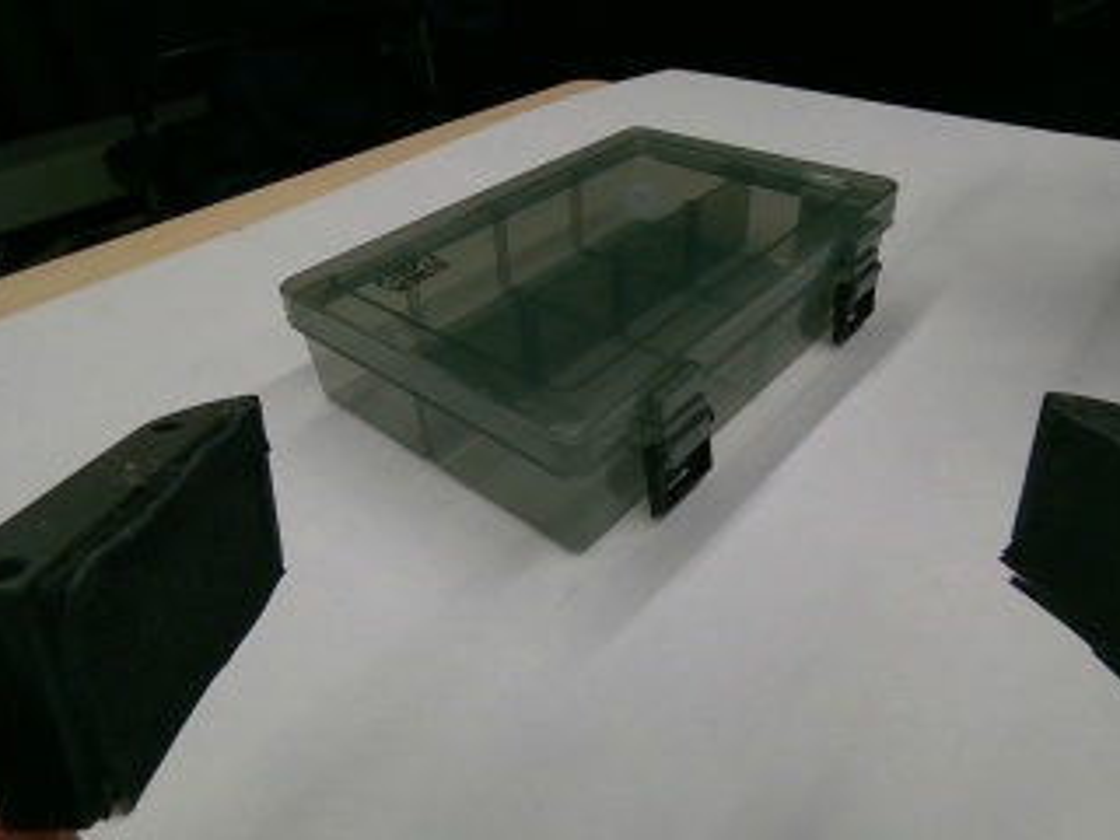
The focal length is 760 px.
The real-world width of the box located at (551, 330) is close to 7.9 in.
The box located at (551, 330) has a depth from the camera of 10.5 in.
